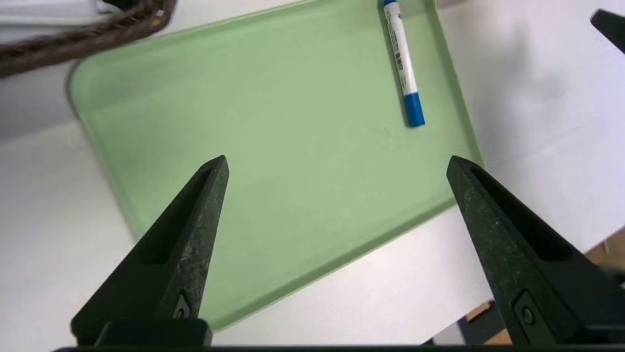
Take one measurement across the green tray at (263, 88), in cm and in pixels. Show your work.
True span ≈ 39.0 cm
Edge pixels: (122, 208), (449, 56)
Apparent span = √((449 - 122)² + (208 - 56)²) = 361 px
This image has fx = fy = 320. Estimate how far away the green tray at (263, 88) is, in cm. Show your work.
Distance = focal length · true span / apparent span = 320 · 39.0 / 361 = 34.6 cm
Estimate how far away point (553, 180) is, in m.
0.438
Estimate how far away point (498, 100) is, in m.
0.406
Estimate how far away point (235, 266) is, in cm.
30.8
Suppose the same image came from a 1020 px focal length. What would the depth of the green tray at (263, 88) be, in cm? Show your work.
Distance = focal length · true span / apparent span = 1020 · 39.0 / 361 = 110.2 cm
